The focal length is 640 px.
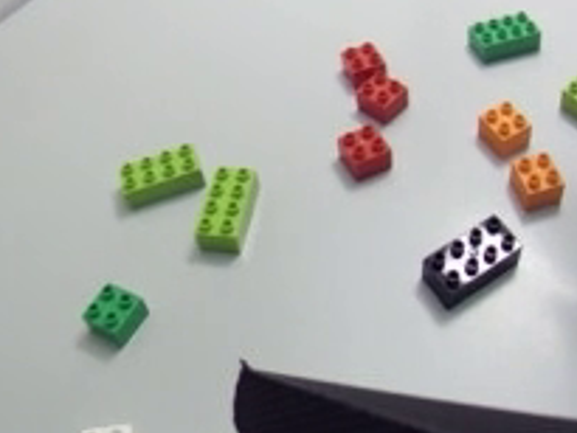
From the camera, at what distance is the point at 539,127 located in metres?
0.483

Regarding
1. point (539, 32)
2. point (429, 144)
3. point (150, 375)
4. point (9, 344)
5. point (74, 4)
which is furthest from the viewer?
point (74, 4)

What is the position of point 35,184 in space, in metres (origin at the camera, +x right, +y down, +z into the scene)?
(-0.220, -0.029, 0.526)

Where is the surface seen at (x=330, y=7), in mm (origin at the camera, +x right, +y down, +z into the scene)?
(53, -204, 622)

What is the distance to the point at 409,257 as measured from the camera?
0.428 m

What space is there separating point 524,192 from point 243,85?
26.6cm

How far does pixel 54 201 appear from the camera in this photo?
510mm

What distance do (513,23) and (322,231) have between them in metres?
0.269

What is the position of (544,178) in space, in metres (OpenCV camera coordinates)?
(0.187, -0.025, 0.430)

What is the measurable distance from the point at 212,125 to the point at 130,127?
0.252 ft

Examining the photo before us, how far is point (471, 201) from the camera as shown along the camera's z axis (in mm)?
450

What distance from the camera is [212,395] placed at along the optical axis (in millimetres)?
383

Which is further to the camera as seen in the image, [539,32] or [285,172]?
[539,32]

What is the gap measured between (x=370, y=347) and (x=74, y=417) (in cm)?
19.3

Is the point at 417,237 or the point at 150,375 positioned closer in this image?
the point at 150,375

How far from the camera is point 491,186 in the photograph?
1.495 ft

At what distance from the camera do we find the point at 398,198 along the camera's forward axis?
462mm

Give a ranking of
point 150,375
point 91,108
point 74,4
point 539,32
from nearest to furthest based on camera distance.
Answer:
point 150,375 < point 539,32 < point 91,108 < point 74,4

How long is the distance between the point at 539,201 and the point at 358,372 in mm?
177

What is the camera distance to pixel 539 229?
0.427 meters

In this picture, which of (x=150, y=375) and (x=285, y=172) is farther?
(x=285, y=172)

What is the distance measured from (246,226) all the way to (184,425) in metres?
0.150

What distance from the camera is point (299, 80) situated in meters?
0.560
